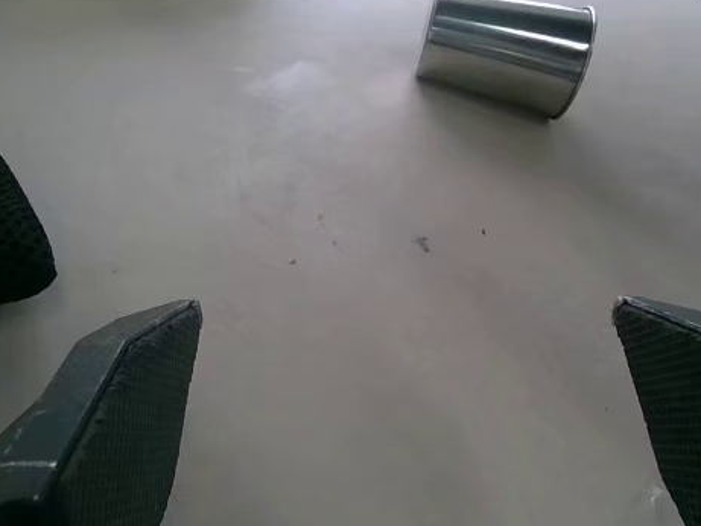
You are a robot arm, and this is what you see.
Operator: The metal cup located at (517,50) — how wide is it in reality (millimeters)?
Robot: 46 millimeters
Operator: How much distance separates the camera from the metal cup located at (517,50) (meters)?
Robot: 0.286 meters
